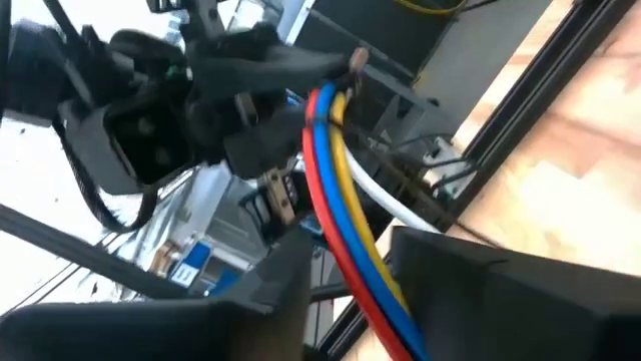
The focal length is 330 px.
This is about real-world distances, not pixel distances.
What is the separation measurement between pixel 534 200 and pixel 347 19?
3.753m

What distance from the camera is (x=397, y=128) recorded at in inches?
113.59

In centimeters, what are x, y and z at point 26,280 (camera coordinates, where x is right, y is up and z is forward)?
(-251.1, -83.7, 274.2)

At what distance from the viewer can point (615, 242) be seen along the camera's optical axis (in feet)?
0.840

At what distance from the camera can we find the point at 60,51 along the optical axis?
0.189 m

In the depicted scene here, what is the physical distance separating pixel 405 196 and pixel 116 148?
1.250 feet

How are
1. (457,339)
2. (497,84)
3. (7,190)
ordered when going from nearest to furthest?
(457,339) < (497,84) < (7,190)

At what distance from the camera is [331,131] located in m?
0.121

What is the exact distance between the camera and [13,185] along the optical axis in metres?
2.629

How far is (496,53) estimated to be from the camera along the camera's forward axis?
2.564 metres

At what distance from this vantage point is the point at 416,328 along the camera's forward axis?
8.9 cm

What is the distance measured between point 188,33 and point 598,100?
40.2cm

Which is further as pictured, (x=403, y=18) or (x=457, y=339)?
(x=403, y=18)

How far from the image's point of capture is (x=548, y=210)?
330 mm

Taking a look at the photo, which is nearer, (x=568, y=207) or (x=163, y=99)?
(x=163, y=99)

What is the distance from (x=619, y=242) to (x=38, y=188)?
3.656 metres

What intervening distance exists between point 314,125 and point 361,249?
50mm

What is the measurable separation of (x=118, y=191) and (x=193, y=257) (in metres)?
3.738

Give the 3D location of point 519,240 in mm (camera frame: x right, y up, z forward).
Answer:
(215, -63, 347)

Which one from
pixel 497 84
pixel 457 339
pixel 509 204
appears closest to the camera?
pixel 457 339

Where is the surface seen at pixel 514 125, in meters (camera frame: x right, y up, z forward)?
(0.253, 0.073, 0.419)

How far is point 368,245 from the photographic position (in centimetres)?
10.0

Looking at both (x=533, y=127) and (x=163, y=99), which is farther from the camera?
(x=533, y=127)
